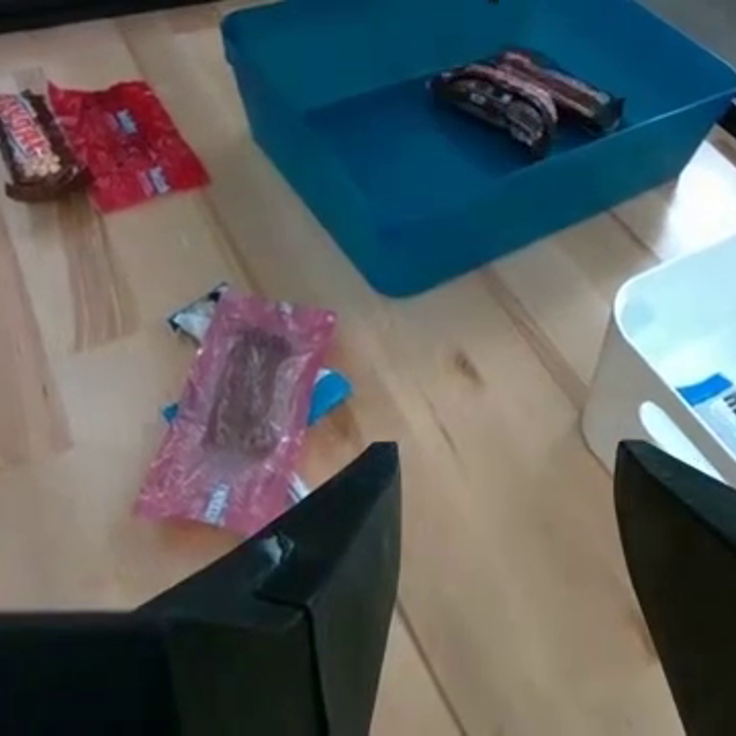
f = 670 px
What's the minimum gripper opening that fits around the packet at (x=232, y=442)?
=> 52 millimetres
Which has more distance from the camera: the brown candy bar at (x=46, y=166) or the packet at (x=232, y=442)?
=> The brown candy bar
